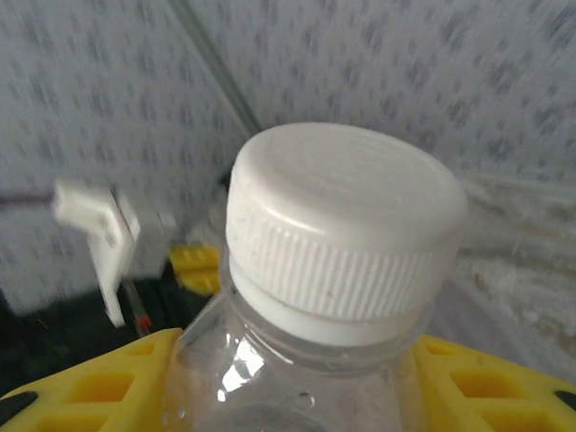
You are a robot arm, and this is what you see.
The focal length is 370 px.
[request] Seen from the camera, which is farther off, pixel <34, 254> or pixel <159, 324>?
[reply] pixel <34, 254>
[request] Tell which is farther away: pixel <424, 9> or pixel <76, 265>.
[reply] pixel <76, 265>
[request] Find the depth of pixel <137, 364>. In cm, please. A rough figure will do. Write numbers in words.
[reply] seven centimetres
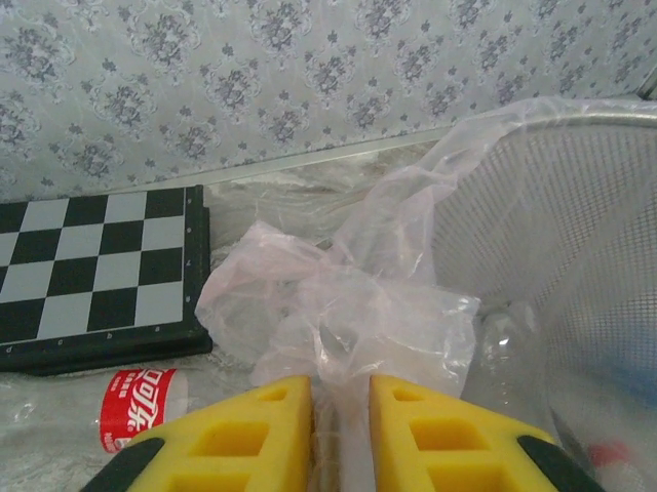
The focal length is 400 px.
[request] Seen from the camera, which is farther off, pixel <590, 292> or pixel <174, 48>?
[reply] pixel <174, 48>
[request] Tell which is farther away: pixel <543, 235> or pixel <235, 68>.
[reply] pixel <235, 68>
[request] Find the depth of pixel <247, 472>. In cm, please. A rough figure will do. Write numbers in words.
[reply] six centimetres
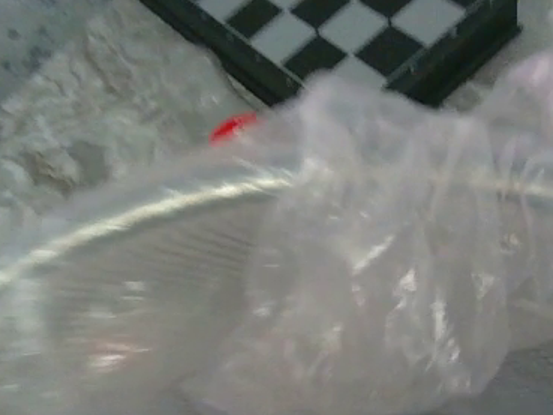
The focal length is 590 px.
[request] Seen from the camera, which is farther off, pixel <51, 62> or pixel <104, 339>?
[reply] pixel <51, 62>
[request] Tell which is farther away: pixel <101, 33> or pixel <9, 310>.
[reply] pixel <101, 33>
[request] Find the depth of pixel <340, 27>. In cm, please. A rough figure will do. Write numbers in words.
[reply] forty-six centimetres
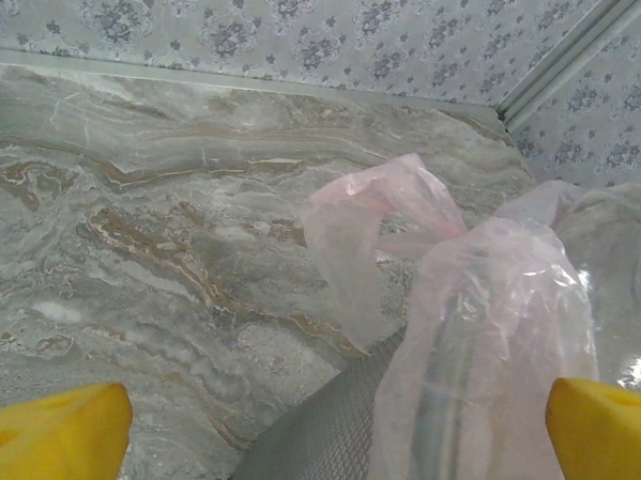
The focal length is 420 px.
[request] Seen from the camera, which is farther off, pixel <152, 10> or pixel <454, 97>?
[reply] pixel <454, 97>
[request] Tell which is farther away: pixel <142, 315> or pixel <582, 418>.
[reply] pixel <142, 315>
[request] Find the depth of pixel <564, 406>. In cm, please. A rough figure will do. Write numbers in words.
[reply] eight centimetres
